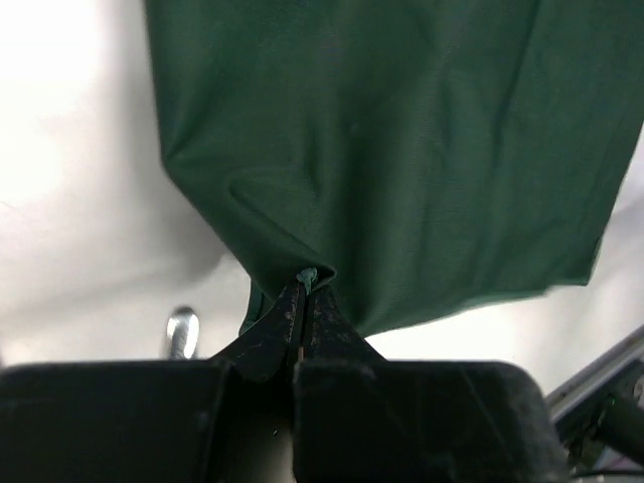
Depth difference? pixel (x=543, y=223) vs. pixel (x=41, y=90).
7.2 inches behind.

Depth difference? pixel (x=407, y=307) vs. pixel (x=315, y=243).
2.0 inches behind.

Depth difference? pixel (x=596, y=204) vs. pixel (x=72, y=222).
8.0 inches behind.

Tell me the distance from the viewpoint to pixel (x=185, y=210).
Maybe 7.2 inches.

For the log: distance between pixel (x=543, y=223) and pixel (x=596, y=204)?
Estimated: 3.1 inches.

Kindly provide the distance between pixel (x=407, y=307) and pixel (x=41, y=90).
Estimated: 8.9 inches.

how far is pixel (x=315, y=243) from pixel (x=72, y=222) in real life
Around 4.5 inches.

